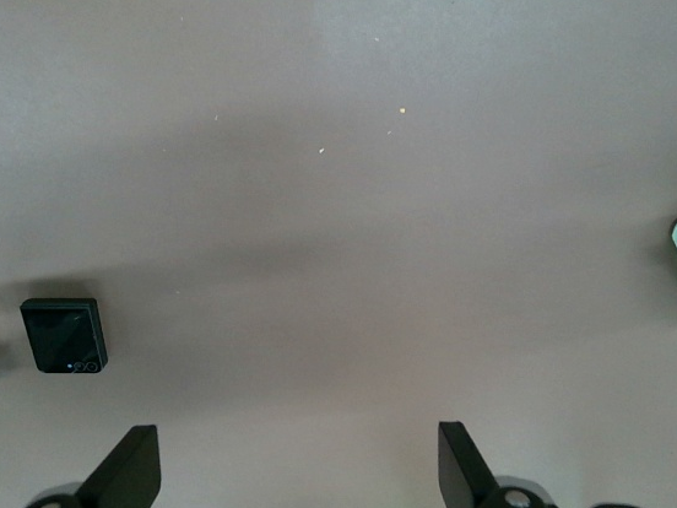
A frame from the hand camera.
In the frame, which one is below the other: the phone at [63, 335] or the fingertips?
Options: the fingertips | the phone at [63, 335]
the fingertips

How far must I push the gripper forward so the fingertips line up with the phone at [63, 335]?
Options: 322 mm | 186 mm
322 mm

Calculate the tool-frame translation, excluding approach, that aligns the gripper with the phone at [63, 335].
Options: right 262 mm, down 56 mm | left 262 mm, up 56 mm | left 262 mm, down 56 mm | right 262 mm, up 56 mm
left 262 mm, down 56 mm

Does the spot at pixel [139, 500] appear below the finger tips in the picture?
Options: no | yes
yes

